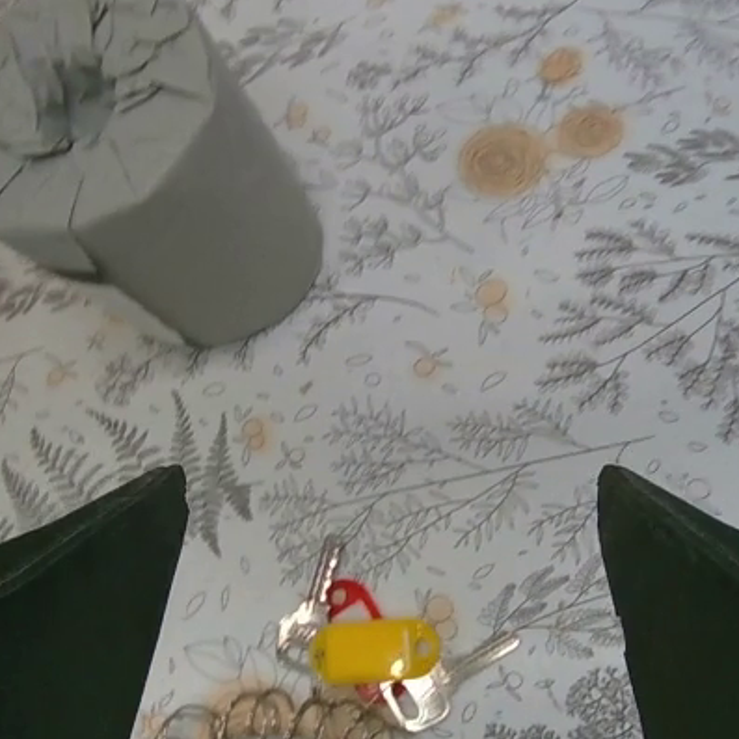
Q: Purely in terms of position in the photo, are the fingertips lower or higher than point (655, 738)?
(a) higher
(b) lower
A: a
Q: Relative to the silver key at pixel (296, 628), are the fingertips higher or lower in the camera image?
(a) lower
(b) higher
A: b
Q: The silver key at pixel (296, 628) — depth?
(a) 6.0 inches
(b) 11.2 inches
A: b
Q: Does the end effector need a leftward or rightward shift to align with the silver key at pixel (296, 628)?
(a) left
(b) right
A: a
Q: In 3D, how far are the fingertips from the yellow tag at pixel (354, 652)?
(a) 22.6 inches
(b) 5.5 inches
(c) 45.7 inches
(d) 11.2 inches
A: b
